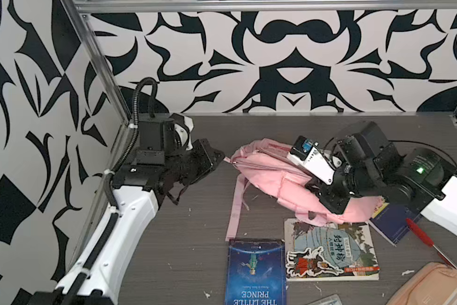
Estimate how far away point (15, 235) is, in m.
0.760
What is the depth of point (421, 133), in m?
1.227
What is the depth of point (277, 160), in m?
0.724
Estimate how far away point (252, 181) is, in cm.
73.9
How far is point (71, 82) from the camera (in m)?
0.974
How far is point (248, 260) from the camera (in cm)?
89.6
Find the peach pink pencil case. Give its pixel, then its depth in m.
(421, 301), 0.829 m
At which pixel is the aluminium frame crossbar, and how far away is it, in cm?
(80, 3), 94.7 cm
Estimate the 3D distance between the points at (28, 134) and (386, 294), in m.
0.916
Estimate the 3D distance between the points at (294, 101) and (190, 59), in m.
0.380
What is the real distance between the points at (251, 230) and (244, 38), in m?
0.566
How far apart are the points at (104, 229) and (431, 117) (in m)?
1.123
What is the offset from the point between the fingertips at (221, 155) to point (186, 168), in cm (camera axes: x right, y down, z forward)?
-4.7, 2.4, -12.9
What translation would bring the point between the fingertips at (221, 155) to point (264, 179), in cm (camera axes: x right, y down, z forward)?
10.4, 4.7, -9.8
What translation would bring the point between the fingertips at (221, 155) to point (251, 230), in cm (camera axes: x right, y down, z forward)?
6.0, 20.5, 14.1
